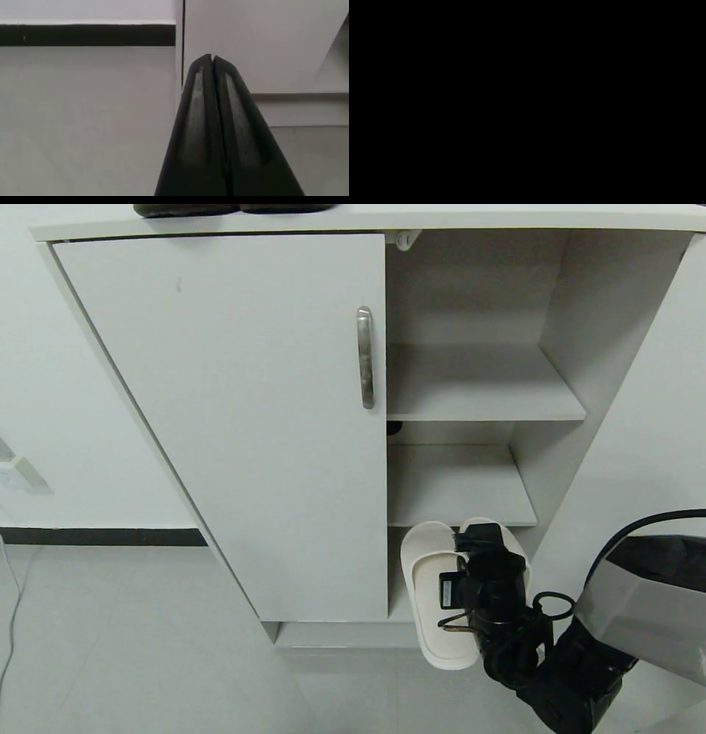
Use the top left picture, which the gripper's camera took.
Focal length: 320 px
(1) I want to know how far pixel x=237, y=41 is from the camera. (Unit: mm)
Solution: Its depth is about 558 mm.
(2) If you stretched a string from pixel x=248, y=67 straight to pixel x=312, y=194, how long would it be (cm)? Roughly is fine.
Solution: Just about 34 cm.
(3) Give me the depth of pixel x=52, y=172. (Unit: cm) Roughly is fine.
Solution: Somewhere near 73 cm.
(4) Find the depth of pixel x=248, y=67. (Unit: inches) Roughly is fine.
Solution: Estimated at 24 in.
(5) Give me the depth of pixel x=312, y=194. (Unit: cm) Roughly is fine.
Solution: I'd estimate 72 cm.
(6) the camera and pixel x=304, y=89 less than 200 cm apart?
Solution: Yes
